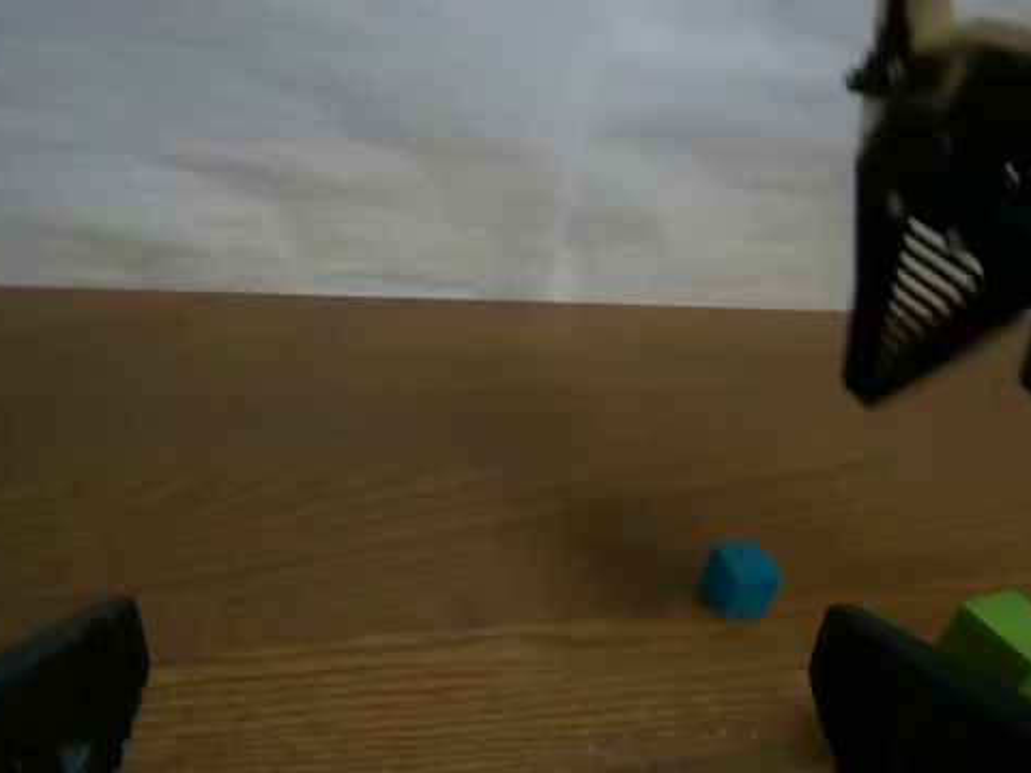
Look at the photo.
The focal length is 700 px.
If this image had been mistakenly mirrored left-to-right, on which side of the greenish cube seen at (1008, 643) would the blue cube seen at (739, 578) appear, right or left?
right

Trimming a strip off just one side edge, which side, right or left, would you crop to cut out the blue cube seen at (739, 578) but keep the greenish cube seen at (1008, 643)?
left

